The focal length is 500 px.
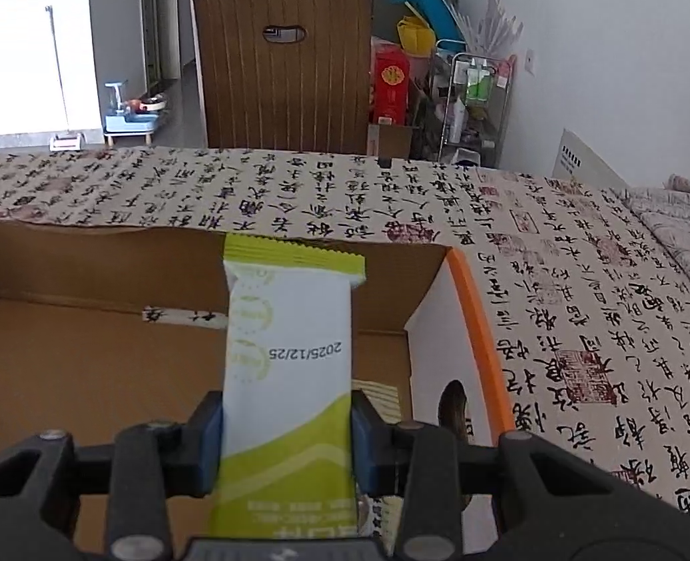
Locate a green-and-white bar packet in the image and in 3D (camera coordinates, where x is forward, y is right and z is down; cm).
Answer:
(290, 338), at (14.7, -1.6, 1.7)

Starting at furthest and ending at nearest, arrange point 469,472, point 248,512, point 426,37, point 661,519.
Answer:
point 426,37
point 248,512
point 469,472
point 661,519

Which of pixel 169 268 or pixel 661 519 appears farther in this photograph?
pixel 169 268

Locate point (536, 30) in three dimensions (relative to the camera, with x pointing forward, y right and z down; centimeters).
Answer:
(154.7, 72.0, -89.9)

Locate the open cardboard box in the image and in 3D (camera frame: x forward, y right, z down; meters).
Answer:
(70, 338), at (0.287, -0.178, 0.038)

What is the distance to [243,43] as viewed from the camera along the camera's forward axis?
3.140ft

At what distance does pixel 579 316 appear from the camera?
1.178ft

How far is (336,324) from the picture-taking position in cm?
15.2

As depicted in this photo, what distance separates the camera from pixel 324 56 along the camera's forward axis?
1.017 m

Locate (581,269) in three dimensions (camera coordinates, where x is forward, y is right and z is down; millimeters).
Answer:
(414, 215, -10)

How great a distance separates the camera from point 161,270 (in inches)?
11.57

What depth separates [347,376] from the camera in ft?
0.460

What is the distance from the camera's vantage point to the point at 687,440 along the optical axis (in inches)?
10.29

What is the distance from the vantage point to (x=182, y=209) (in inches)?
17.21

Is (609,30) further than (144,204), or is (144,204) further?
(609,30)

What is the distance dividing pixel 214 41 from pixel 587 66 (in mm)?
1026

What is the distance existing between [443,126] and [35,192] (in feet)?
5.758

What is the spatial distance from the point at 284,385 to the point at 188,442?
44 millimetres

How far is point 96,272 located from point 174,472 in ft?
0.817

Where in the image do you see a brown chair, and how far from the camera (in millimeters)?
[285, 70], 1007 millimeters
